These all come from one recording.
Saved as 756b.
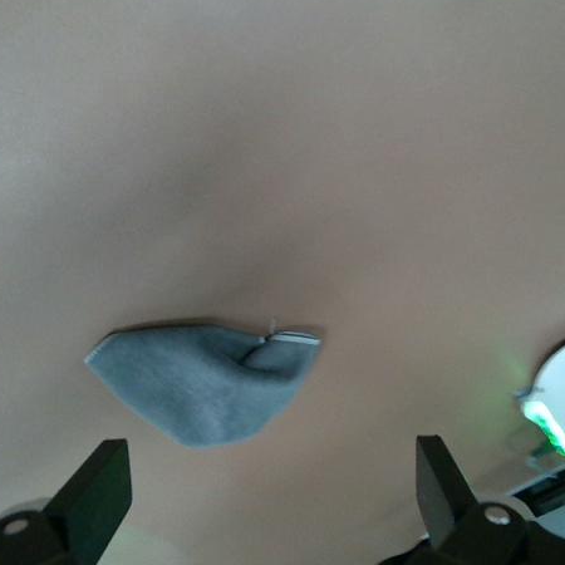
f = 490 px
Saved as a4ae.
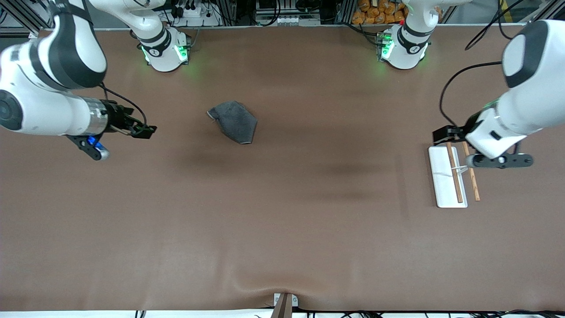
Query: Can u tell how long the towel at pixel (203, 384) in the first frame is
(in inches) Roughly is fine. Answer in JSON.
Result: {"estimate_in": 8}
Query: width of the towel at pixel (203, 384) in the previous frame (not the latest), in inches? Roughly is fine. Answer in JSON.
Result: {"estimate_in": 5}
